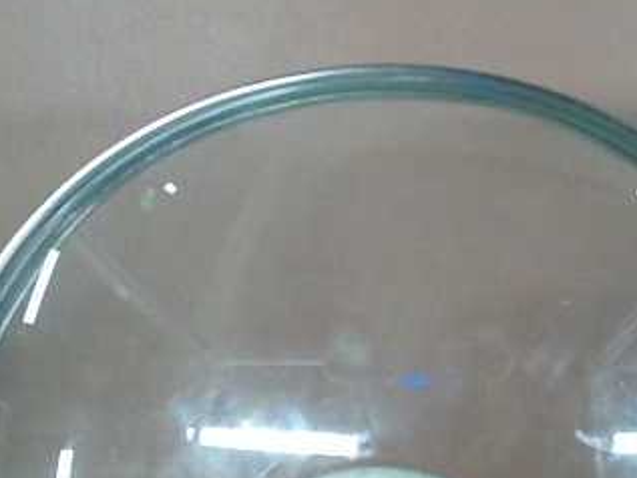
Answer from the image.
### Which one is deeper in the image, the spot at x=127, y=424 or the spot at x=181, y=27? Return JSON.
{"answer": "spot at x=181, y=27"}

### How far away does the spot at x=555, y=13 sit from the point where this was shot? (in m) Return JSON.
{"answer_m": 0.397}

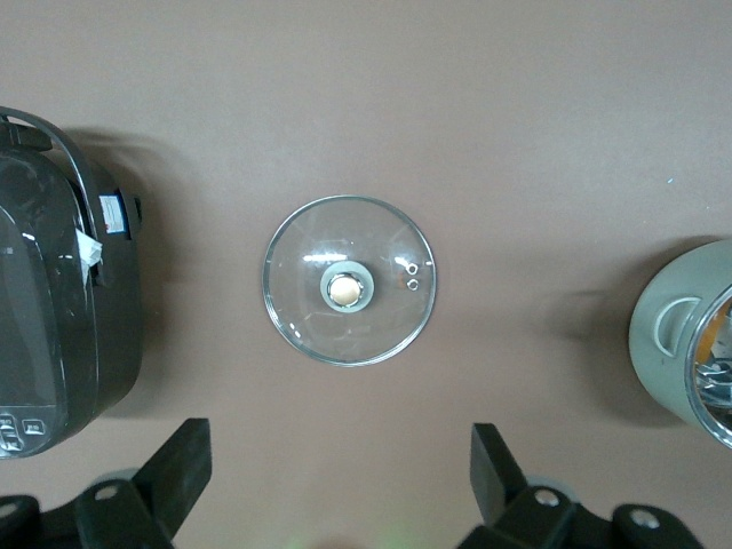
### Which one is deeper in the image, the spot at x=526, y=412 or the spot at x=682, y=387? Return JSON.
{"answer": "spot at x=526, y=412"}

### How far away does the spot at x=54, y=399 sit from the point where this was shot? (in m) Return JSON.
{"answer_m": 0.462}

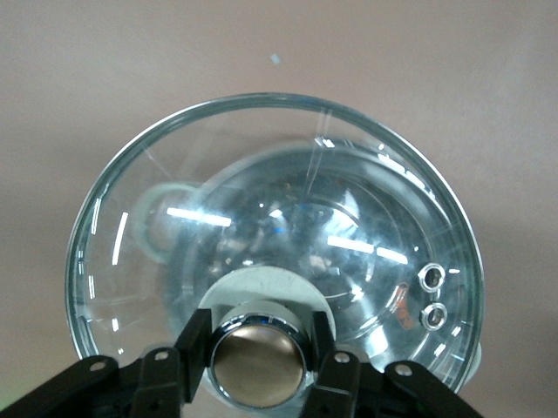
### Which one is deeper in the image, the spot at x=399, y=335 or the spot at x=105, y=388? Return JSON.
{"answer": "spot at x=399, y=335"}

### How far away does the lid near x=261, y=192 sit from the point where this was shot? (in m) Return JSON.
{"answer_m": 0.232}

